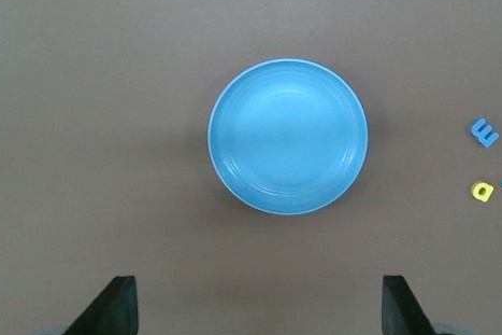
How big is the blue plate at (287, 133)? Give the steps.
Physical size: about 19.6 cm
Opposite edges: (209, 137), (367, 137)
Size in pixels = 367 - 209 = 158 px
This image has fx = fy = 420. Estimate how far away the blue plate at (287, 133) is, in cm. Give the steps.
Distance from the camera = focal length * physical size / size in pixels = 420 * 19.6 / 158 = 52.1 cm
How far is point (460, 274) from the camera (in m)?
0.584
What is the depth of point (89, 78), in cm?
51.9
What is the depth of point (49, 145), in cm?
53.2
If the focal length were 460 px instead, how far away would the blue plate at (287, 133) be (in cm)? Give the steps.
Distance from the camera = focal length * physical size / size in pixels = 460 * 19.6 / 158 = 57.1 cm
